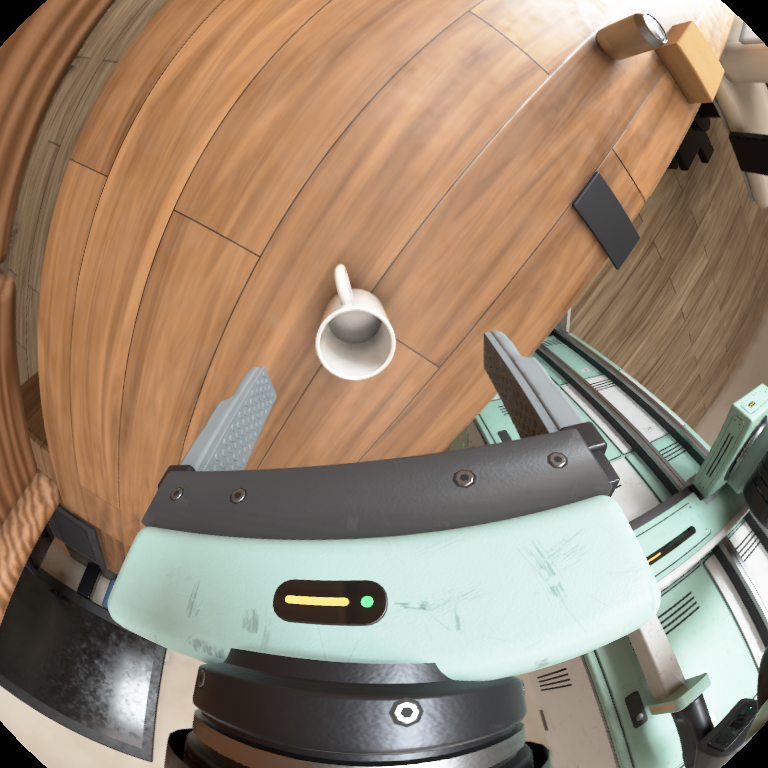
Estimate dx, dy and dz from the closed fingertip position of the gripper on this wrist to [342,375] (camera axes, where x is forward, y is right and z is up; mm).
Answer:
(166, -38, 0)

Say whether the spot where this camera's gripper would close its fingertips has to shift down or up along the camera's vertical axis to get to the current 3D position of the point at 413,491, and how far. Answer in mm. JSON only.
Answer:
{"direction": "down", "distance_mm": 30}

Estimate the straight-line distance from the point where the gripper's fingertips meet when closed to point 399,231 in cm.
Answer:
24.8

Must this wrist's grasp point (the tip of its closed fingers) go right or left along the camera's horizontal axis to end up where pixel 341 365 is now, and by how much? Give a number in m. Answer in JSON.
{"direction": "left", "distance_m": 0.041}

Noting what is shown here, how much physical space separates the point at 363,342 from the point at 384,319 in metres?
0.105

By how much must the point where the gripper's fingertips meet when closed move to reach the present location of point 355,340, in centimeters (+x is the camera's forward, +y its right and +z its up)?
(23.8, -3.1, 4.7)

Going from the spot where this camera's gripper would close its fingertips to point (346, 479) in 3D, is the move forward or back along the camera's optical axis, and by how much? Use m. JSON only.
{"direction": "back", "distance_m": 0.089}

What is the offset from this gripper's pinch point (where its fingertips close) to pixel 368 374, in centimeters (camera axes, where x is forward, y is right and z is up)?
(16.9, -1.1, 0.1)

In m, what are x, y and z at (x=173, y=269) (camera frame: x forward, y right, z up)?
(0.316, -0.274, 0.149)

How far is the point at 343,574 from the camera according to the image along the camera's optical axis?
0.044m

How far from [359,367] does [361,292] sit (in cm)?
8.7

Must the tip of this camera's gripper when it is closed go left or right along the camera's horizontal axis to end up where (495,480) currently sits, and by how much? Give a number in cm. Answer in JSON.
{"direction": "right", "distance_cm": 2.7}

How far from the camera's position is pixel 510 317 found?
39.9cm

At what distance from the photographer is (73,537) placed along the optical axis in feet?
2.878

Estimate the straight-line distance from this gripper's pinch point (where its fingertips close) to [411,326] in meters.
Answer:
0.254

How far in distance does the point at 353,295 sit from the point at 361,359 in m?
0.074

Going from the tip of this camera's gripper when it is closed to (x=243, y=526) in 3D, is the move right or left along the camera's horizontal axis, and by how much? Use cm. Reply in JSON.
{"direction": "left", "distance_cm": 2.4}

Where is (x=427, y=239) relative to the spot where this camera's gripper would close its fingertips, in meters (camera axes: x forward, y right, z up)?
(0.186, 0.057, 0.164)

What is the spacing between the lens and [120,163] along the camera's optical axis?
0.223 m

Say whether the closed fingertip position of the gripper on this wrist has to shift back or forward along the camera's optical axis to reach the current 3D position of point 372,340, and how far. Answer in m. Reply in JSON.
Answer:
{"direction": "forward", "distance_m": 0.232}
